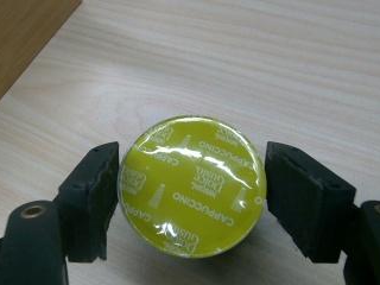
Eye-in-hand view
The distance separating the yellow-green capsule at (191, 186) and the point at (347, 30) is roughly 6 inches.
The depth at the yellow-green capsule at (191, 186) is 3 inches.
The z-distance from the camera to the point at (110, 186) is 3 inches.
When the point at (186, 209) and the point at (103, 41) are compared by camera distance, the farther is the point at (103, 41).
